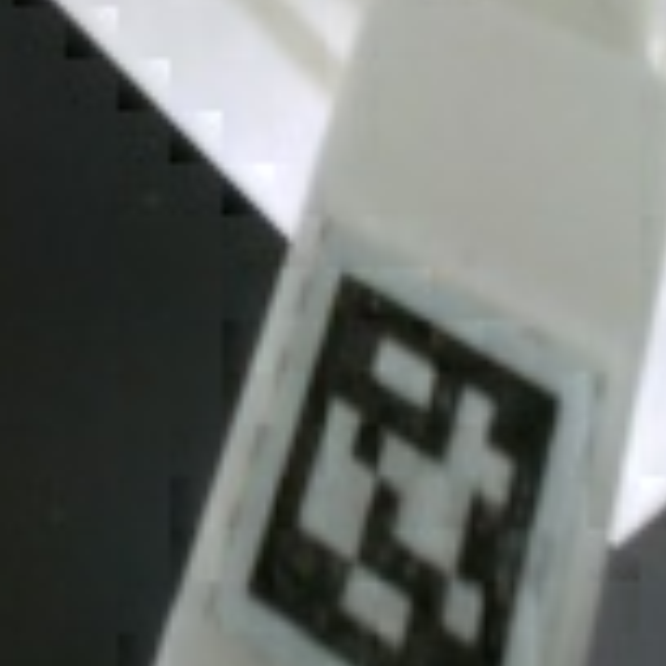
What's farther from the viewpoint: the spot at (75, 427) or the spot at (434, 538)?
spot at (75, 427)
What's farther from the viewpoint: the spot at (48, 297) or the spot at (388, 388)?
spot at (48, 297)
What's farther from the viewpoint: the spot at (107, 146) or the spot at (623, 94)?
spot at (107, 146)
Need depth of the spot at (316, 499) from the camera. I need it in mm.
78
